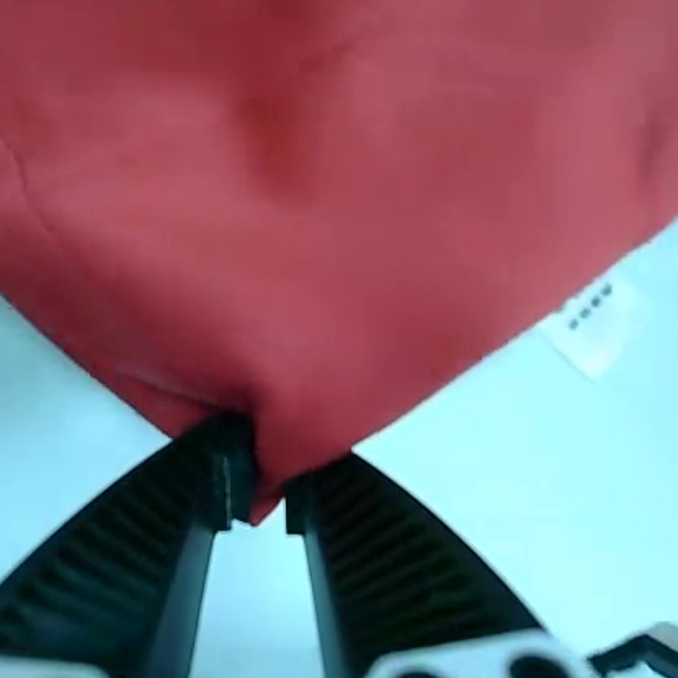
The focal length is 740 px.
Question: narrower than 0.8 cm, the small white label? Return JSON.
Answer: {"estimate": false}

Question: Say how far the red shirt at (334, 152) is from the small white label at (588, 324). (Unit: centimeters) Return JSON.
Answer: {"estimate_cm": 6.3}

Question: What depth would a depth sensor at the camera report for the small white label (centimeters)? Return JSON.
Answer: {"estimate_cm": 14.6}

